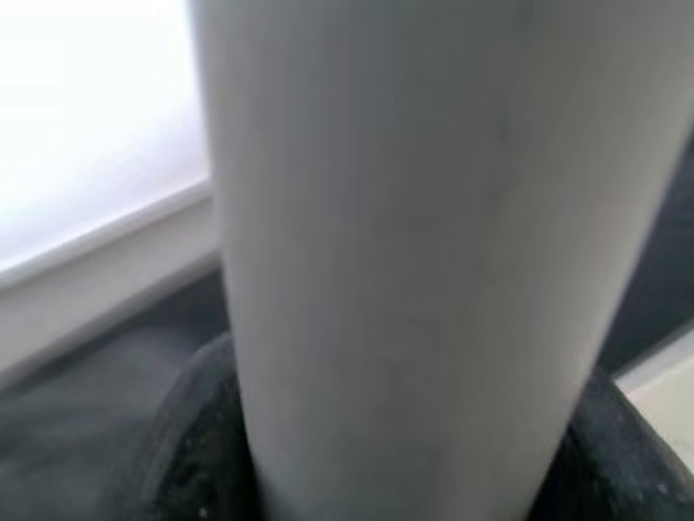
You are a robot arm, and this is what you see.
Q1. quick q: point (476, 236) under 2.6 cm from the cam?
A1. no

Q2. i need the depth for the leg near (426, 229)
(Unit: centimetres)
A2. approx. 4.4 cm

Q3. Is point (442, 277) nearer than 1.9 cm to the camera or not?
A3. no

